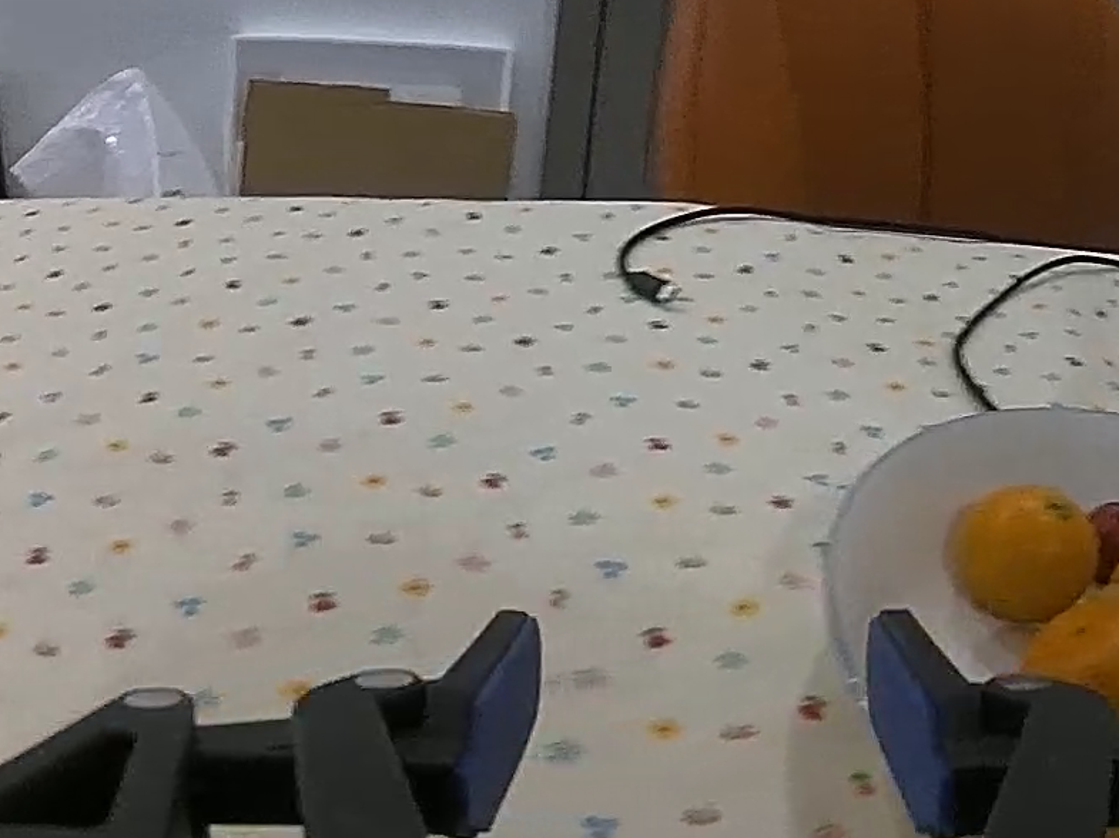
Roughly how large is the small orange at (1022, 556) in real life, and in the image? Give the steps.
Actual size ≈ 3.7 cm
Edge pixels: (1022, 486), (1022, 620)
Apparent size = 620 − 486 = 134 px
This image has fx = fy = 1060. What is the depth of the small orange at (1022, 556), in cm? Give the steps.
Distance = focal length × actual size / apparent size = 1060 × 3.7 / 134 = 29.3 cm
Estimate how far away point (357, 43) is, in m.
1.568
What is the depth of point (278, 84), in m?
1.549
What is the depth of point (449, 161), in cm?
163.9
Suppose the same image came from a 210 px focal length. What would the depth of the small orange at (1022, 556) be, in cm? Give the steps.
Distance = focal length × actual size / apparent size = 210 × 3.7 / 134 = 5.8 cm
